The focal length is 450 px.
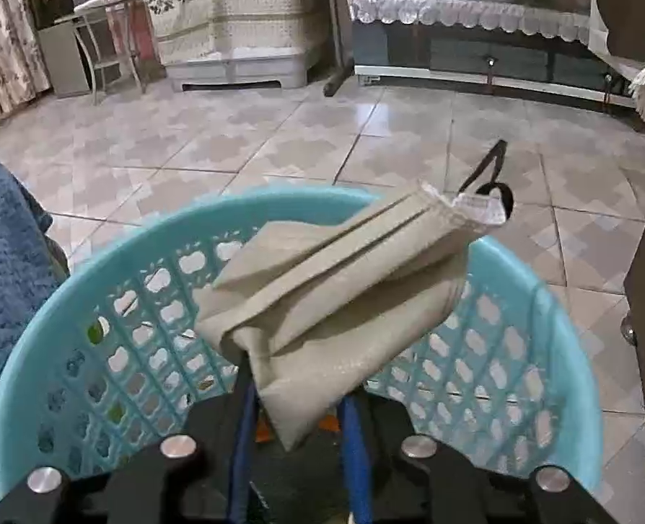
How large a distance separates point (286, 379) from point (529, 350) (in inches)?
4.94

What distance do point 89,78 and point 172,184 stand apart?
1664mm

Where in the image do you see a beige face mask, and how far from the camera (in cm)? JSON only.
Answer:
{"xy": [335, 300], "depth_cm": 11.0}

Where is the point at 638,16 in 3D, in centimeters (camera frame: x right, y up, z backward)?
(110.0, 81.5, -105.6)

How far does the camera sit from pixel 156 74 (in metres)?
2.31

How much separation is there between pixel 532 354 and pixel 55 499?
0.18 m

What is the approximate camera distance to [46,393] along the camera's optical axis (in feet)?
0.56

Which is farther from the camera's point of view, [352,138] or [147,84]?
[147,84]

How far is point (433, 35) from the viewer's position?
5.325 ft

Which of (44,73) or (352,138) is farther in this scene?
(44,73)

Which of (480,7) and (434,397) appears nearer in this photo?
(434,397)

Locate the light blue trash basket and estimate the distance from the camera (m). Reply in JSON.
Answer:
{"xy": [545, 322], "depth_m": 0.169}

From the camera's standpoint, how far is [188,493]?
6.7cm

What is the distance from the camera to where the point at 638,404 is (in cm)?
61.4

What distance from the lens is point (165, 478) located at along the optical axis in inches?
2.59

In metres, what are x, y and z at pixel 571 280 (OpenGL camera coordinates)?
(0.546, -0.045, -0.865)

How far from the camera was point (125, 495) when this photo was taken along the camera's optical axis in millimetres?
60

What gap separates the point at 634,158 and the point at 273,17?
5.017 ft

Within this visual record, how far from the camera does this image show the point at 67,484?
0.199ft
